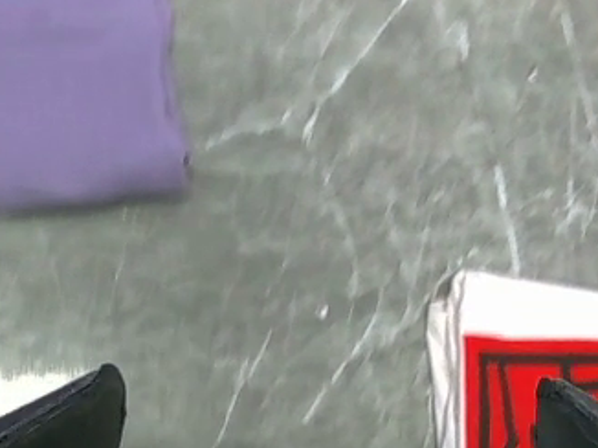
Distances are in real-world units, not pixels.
As the crow flies, pixel (226, 186) to pixel (505, 81) is 22.9 cm.
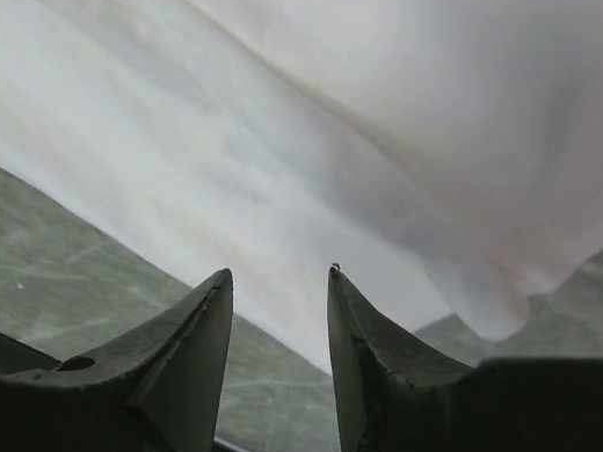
As the crow flies, pixel (370, 424) to pixel (261, 224) is 14.9 cm.
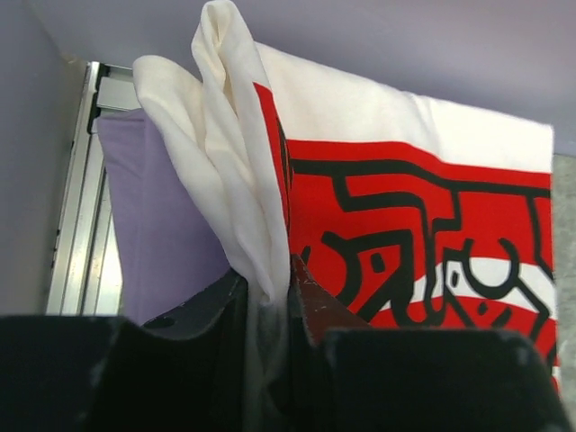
As the crow flies, pixel (441, 113) to pixel (551, 270) is 11.9 cm.
